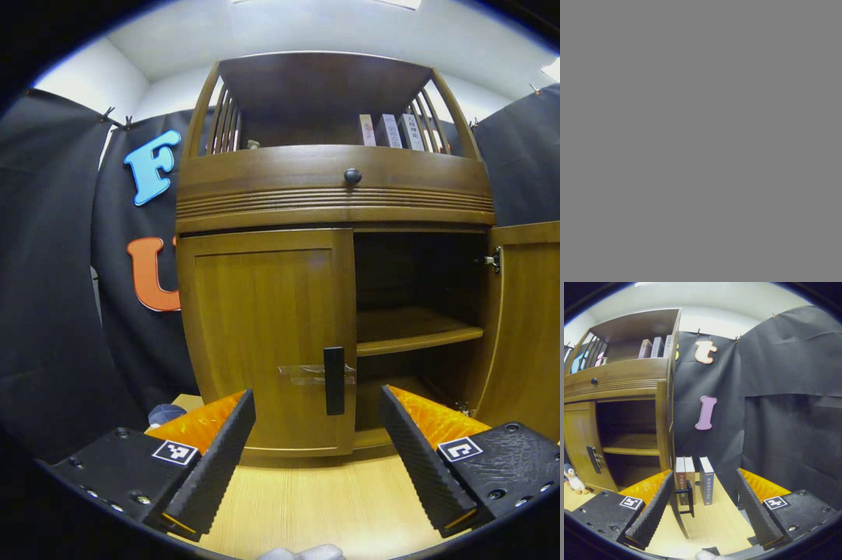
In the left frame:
- depth reading for the shoe cabinet at column 335, row 194 (centimetres): 34
- larger camera distance point column 286, row 296 or point column 403, row 284: point column 403, row 284
- point column 429, row 334 camera depth (centimetres): 39
- more distant: point column 262, row 126 or point column 255, row 380: point column 262, row 126
- range to point column 327, row 152 (centimetres): 34
- point column 470, row 140 depth (from camera) (centimetres): 31
